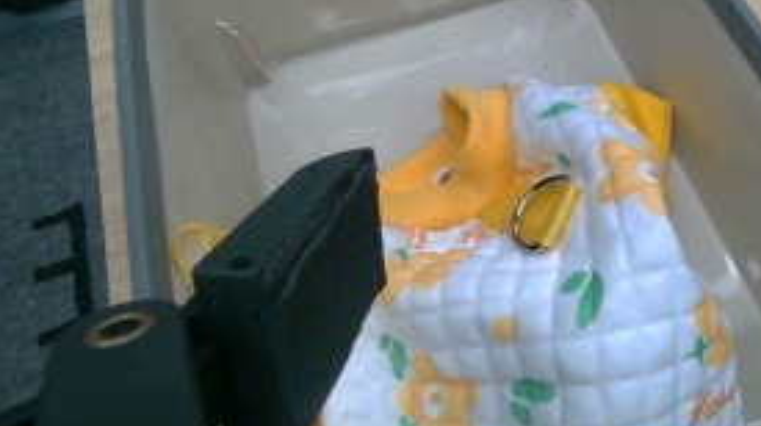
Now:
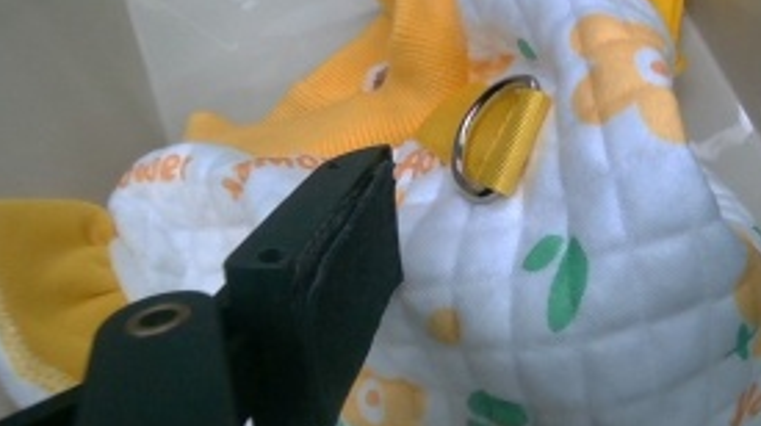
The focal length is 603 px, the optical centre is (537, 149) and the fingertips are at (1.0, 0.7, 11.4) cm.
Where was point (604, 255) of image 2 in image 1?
[615, 281]
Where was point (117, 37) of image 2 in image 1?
[243, 131]
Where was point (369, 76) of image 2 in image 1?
[437, 174]
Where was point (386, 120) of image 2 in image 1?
[451, 205]
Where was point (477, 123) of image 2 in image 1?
[530, 203]
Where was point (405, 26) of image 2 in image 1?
[475, 140]
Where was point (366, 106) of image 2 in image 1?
[435, 195]
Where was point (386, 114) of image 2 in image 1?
[451, 201]
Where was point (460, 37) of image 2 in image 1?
[512, 151]
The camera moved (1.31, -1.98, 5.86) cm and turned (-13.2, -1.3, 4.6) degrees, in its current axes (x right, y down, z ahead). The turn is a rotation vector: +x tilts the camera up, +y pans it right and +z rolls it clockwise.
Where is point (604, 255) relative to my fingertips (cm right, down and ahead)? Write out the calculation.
In image 1: (615, 281)
Lens distortion: small
With the camera's turn undone = (615, 281) rotated by (13.2, 1.3, -4.6) degrees = (632, 133)
Disparity in y = 133 - 255 = -122 px
Pixels from centre = 133 - 149 = -16 px
Depth = (focal length * move down - pixels from centre * move ahead) / disparity = (603 * (-1.98) - (-16) * 5.86) / (-122) = (-1193.94 - (-93.76)) / (-122) = -1100.18 / (-122) = 9.0 cm
Right of the camera = (x - centre x) * depth / focal length = (604 - 537) * 9.0 / 603 = 1.0 cm
Down from the camera = (y - centre y) * depth / focal length = (255 - 149) * 9.0 / 603 = 1.6 cm
Offset = (right, down, depth) - fingertips = (1.0, 1.6, 9.0) - (1.0, 0.7, 11.4) = (0.0, 0.9, -2.4) cm
Between the fingers? yes
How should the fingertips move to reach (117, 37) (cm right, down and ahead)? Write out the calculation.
In image 1: (243, 131)
Lens distortion: small
With the camera's turn undone = (243, 131) rotated by (13.2, 1.3, -4.6) degrees = (245, 14)
Disparity in x = 245 - 117 = 128 px
Pixels from centre = 245 - 537 = -292 px
Depth = (focal length * move right - pixels from centre * move ahead) / disparity = (603 * 1.31 - (-292) * 5.86) / 128 = (789.93 - (-1711.12)) / 128 = 2501.05 / 128 = 19.5 cm
Right of the camera = (x - centre x) * depth / focal length = (117 - 537) * 19.5 / 603 = -13.6 cm
Down from the camera = (y - centre y) * depth / focal length = (37 - 149) * 19.5 / 603 = -3.6 cm
Offset = (right, down, depth) - fingertips = (-13.6, -3.6, 19.5) - (1.0, 0.7, 11.4) = (-14.6, -4.3, 8.1) cm
Between the fingers? no
